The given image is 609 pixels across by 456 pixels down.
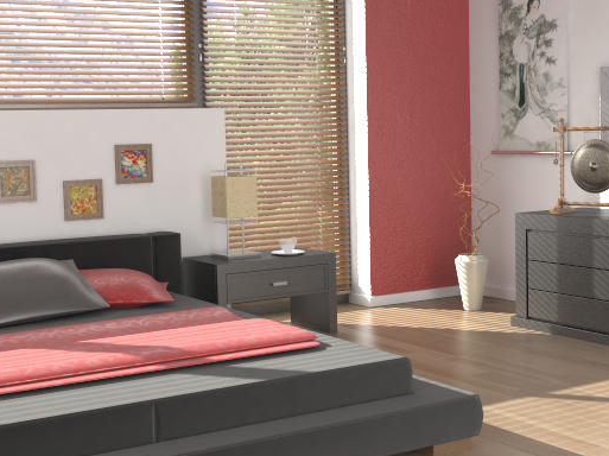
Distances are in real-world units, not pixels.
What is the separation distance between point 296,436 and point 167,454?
0.40 meters

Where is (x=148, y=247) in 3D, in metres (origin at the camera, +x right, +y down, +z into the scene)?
(-0.78, 0.10, 5.26)

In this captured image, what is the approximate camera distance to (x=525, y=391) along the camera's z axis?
4241 mm

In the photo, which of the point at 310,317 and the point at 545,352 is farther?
the point at 310,317

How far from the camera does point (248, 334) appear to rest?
12.1 feet

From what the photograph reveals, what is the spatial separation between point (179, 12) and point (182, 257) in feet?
4.52

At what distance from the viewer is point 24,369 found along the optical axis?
10.6ft

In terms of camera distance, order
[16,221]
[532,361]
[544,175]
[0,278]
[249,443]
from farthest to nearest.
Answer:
[544,175] → [16,221] → [532,361] → [0,278] → [249,443]

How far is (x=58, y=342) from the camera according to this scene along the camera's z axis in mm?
3763

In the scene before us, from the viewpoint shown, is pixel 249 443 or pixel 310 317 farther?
pixel 310 317

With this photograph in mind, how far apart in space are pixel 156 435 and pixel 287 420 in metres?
0.42

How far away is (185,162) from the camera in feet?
18.2

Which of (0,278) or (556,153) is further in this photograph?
(556,153)

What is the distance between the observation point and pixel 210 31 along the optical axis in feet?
19.2

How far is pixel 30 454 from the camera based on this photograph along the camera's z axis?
284cm

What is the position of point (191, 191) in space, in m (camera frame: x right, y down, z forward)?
(-0.60, -0.19, 5.57)

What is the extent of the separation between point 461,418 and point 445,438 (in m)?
0.08

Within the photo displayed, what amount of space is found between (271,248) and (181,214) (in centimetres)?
80

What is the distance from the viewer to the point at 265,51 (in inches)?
238

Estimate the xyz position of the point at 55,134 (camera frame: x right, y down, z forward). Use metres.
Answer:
(-1.22, -0.46, 5.17)

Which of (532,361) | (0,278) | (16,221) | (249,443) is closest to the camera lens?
(249,443)

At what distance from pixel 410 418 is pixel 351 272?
3.21 metres

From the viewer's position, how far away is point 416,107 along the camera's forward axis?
21.1 ft
